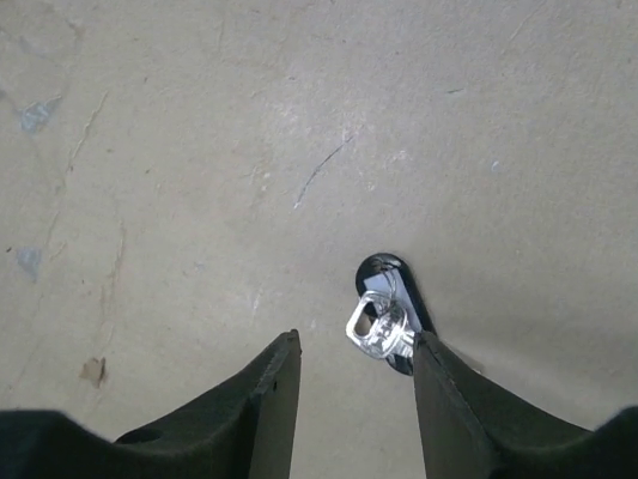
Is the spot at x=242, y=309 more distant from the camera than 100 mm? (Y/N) Y.
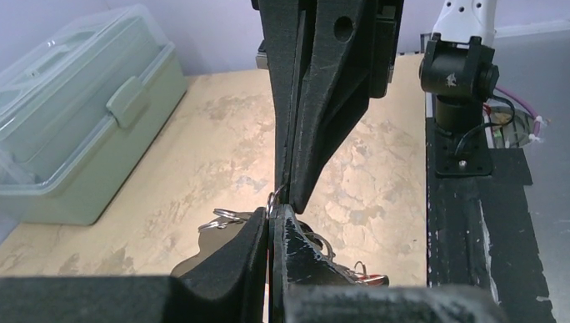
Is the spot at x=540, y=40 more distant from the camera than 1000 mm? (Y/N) N.
